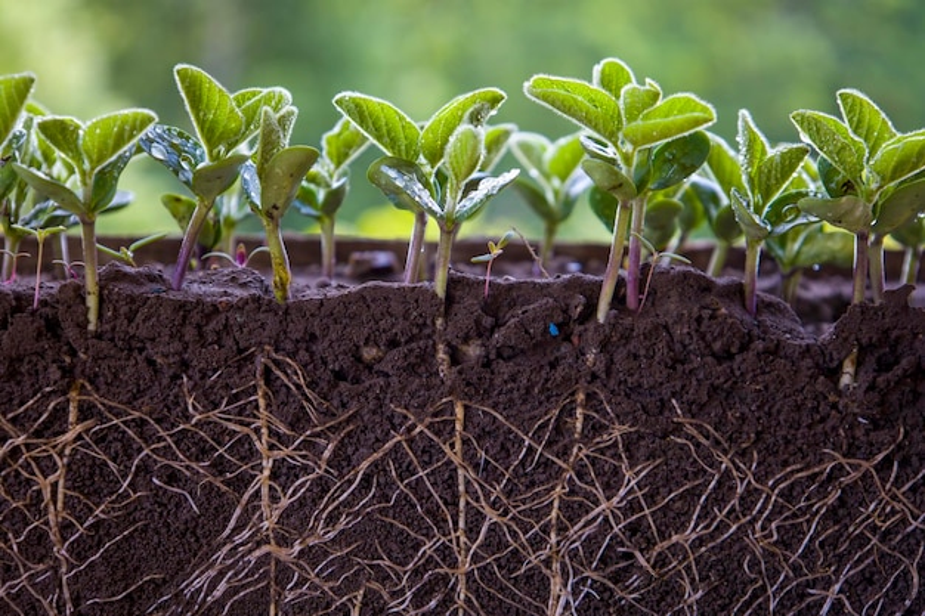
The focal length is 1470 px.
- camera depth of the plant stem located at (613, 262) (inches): 16.6
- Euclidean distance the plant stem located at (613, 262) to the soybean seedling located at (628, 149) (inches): 1.3
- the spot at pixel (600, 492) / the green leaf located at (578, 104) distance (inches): 4.4
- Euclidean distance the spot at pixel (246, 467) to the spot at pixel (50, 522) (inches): 2.3
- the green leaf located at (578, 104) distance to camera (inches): 15.8
